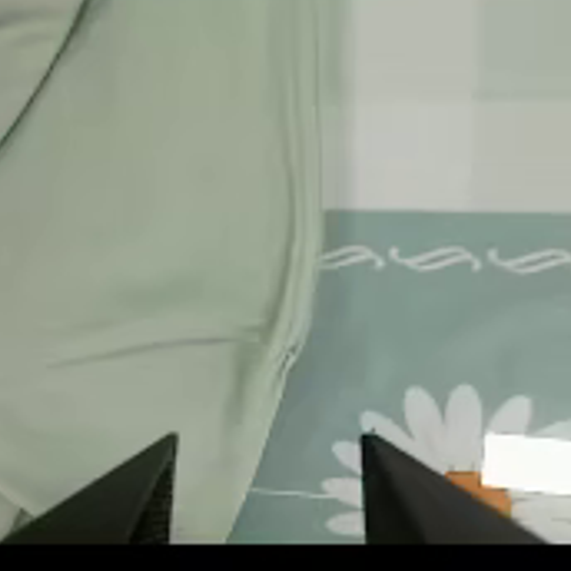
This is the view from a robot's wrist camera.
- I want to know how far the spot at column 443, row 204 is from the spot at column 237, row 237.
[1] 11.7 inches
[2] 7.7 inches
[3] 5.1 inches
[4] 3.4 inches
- 4
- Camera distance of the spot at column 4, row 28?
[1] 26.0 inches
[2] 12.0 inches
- 2
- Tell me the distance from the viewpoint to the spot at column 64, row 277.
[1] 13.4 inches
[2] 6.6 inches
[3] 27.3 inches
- 1
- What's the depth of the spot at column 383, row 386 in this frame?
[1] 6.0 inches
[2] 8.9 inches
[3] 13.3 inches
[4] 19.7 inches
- 3
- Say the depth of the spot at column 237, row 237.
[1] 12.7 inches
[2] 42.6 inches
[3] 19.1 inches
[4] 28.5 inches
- 1
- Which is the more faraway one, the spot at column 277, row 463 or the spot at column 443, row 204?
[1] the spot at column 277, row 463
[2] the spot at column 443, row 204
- 1
